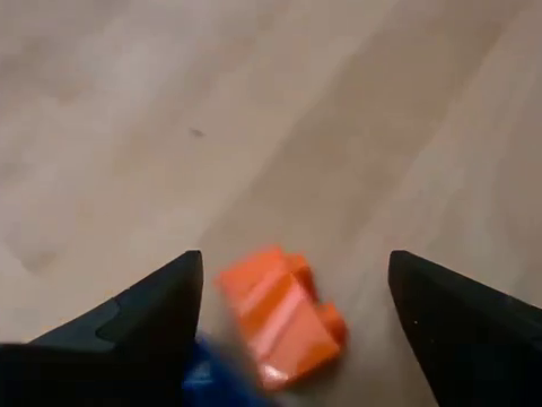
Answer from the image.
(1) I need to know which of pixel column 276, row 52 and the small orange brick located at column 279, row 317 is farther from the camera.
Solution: pixel column 276, row 52
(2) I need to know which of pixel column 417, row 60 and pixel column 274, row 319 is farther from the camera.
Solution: pixel column 417, row 60
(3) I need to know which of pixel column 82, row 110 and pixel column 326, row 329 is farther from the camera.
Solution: pixel column 82, row 110
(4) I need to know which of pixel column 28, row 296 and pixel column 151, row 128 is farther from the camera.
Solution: pixel column 151, row 128
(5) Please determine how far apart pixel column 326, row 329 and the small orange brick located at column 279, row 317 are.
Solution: around 1.3 centimetres
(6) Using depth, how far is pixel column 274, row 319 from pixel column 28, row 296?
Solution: around 10.6 centimetres
